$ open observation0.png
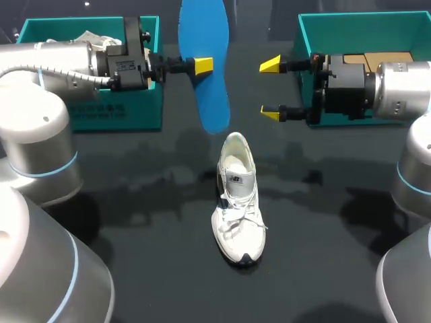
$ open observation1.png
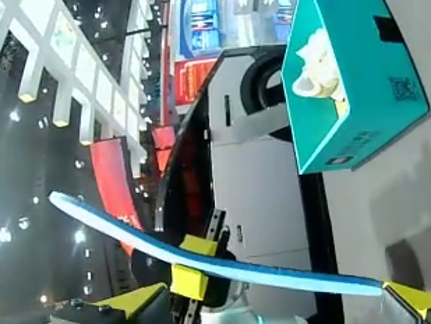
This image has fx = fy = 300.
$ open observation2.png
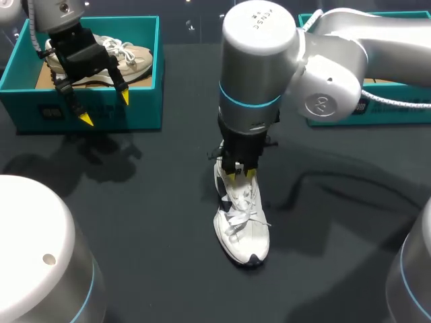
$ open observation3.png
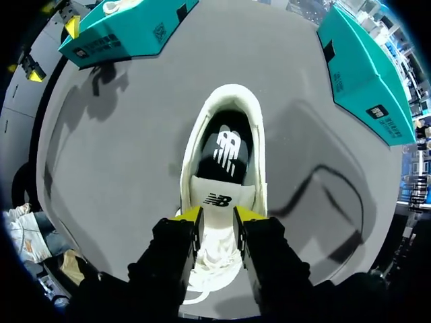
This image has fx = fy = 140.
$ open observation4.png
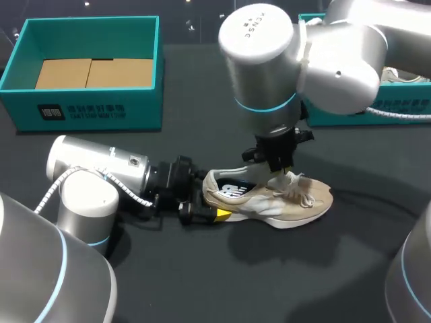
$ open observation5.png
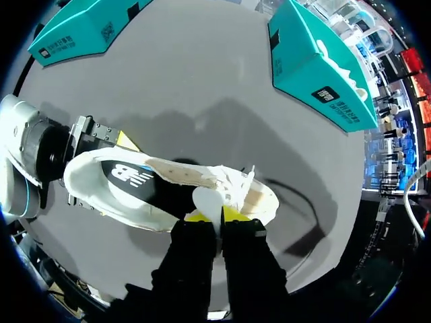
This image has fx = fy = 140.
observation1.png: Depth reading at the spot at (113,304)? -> The z-distance from the camera to the spot at (113,304) is 0.09 metres.
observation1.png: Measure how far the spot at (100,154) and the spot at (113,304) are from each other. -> Straight-line distance, the spot at (100,154) to the spot at (113,304): 6.78 metres.
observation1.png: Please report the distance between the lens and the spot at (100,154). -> Seen from the camera, the spot at (100,154) lies at a depth of 6.36 metres.
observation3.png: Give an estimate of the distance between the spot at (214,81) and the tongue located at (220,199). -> Measured in 3D, the distance from the spot at (214,81) to the tongue located at (220,199) is 0.20 metres.
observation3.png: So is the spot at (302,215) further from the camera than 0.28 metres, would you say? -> No
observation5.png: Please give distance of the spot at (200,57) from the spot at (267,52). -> The distance of the spot at (200,57) from the spot at (267,52) is about 0.18 metres.
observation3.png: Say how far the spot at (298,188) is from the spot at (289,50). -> The vector from the spot at (298,188) to the spot at (289,50) has a length of 0.30 metres.
